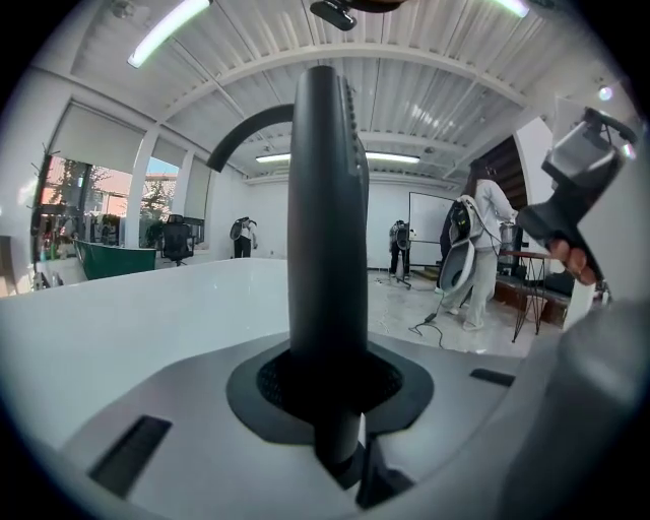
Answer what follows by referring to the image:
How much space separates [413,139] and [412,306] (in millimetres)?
2979

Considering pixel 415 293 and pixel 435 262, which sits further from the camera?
pixel 435 262

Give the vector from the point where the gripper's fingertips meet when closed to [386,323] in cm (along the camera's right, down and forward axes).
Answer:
(56.9, 60.1, 122.6)

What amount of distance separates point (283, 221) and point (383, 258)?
120.21 inches

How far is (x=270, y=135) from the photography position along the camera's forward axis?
267.8 cm

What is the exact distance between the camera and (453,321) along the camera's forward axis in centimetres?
120.6

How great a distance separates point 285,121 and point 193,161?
14.298ft

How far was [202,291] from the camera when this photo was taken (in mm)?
620

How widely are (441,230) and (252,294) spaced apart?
3.124m

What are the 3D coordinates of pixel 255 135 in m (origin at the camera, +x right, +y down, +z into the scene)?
(-1.516, -2.582, 2.661)

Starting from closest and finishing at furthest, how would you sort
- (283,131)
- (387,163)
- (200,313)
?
(200,313)
(283,131)
(387,163)

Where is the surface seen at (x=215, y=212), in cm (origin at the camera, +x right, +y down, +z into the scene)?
(-282.7, -108.6, 340.4)

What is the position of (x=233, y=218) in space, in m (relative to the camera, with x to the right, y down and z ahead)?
(-2.694, -1.050, 4.033)

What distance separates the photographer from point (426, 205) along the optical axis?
8.056 feet

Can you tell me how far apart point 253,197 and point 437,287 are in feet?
17.470

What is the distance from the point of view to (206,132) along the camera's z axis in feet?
7.253

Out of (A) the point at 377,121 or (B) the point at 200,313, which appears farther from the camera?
(A) the point at 377,121

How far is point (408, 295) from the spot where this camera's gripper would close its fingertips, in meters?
2.435

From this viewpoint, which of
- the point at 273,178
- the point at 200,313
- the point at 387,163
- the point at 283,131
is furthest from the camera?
the point at 273,178

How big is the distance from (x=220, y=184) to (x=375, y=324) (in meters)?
4.623

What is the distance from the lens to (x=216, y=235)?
138.26 inches

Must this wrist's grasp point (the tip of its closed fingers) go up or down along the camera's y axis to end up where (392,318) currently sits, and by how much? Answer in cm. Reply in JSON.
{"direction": "down", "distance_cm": 59.9}

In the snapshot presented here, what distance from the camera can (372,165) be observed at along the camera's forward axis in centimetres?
372.8

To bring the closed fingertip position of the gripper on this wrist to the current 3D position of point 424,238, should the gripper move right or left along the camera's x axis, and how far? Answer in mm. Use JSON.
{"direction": "right", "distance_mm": 1758}

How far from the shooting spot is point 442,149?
2.255 m

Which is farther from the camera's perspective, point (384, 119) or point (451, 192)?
point (451, 192)

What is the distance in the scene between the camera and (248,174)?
13.586ft
